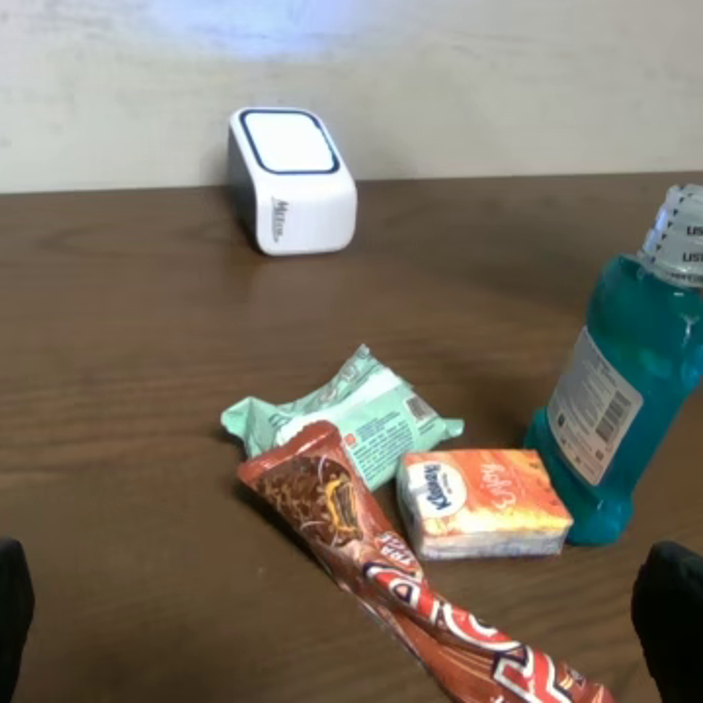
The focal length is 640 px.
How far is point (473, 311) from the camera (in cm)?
50.1
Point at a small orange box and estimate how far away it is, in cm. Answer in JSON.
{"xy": [481, 500], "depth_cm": 29.8}
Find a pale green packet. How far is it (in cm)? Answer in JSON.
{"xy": [364, 409], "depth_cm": 33.0}
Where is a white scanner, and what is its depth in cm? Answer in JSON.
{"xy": [289, 180], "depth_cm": 50.3}
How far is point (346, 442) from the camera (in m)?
0.313
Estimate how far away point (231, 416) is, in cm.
32.5
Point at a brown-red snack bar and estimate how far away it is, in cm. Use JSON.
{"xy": [383, 557], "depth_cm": 26.9}
